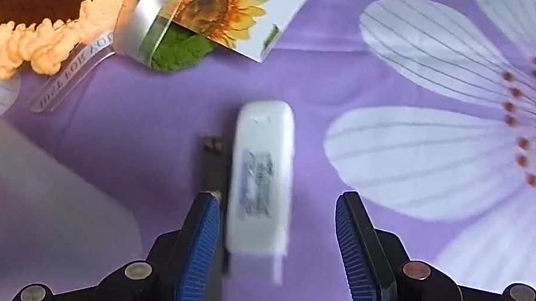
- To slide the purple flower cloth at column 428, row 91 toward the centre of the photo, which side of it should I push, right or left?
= right
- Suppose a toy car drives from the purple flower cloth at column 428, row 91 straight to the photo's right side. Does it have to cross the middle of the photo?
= no
